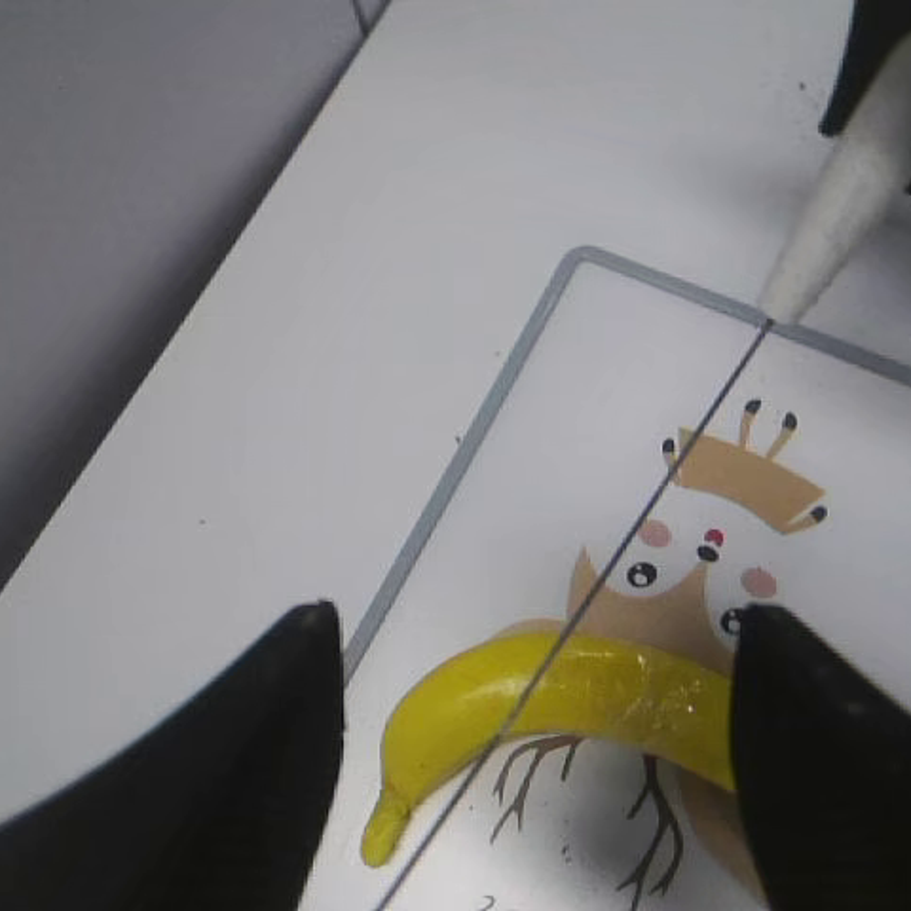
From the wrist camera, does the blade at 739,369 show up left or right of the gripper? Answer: right
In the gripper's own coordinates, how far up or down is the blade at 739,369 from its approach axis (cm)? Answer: down by 3.5
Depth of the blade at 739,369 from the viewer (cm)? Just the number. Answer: 36.9
